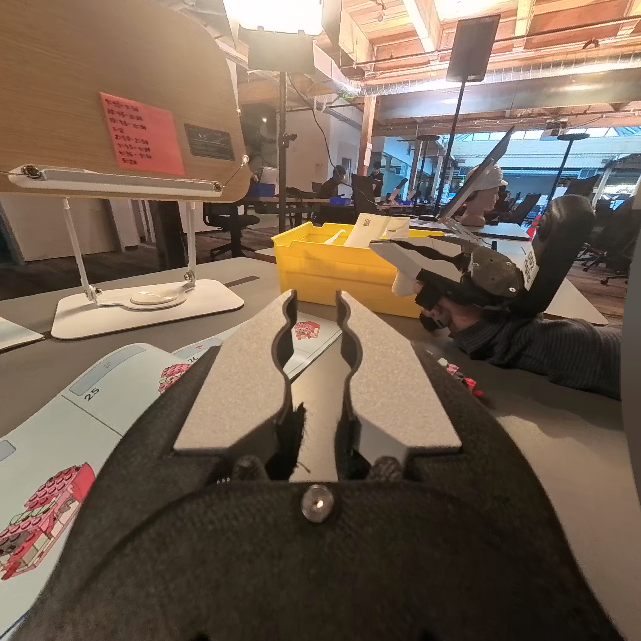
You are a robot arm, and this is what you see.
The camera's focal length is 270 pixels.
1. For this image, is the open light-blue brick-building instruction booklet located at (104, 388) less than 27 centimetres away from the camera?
Yes.
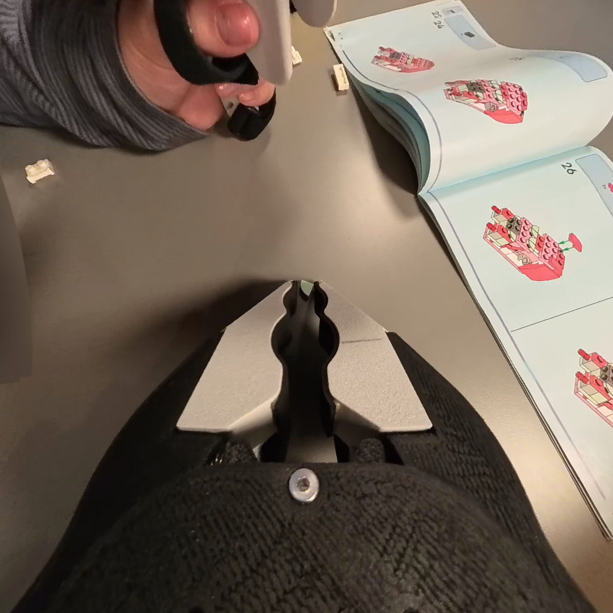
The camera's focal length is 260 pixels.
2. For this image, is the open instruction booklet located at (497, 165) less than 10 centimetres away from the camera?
No.
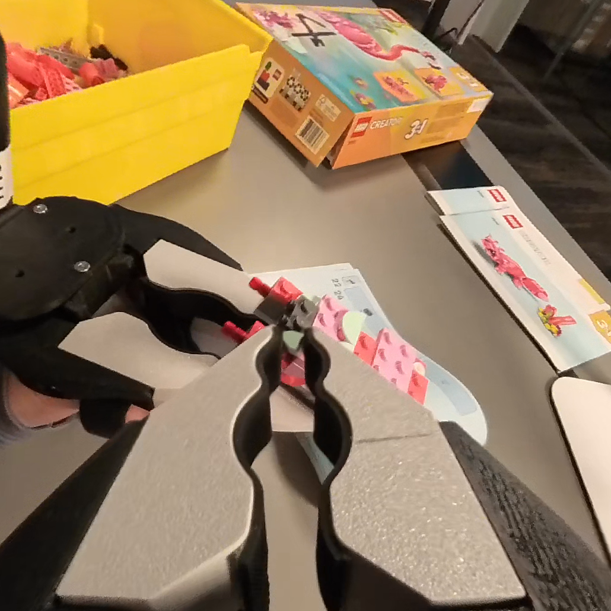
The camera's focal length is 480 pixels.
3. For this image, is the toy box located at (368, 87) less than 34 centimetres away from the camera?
No.
